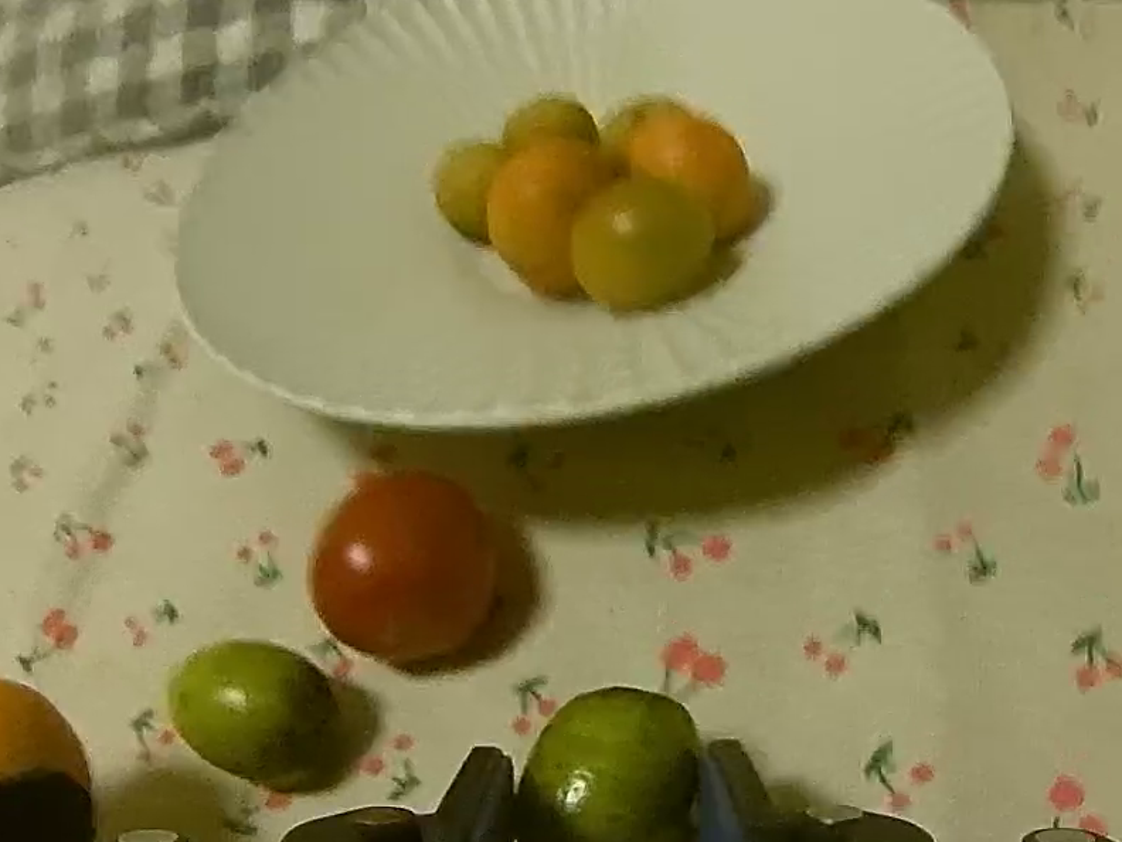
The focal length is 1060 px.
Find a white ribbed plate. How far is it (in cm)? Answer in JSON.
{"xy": [322, 274], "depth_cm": 26.1}
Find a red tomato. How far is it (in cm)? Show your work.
Pixel: (408, 554)
Edge pixels: (403, 471), (403, 664)
Apparent span = 664 - 471 = 193 px
Real span ≈ 3.7 cm
Distance = focal length * real span / apparent span = 1060 * 3.7 / 193 = 20.3 cm
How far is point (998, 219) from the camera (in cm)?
25.4
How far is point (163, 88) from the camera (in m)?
0.35
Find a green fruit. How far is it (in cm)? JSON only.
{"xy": [605, 798], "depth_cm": 13.5}
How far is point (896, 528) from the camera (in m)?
0.20
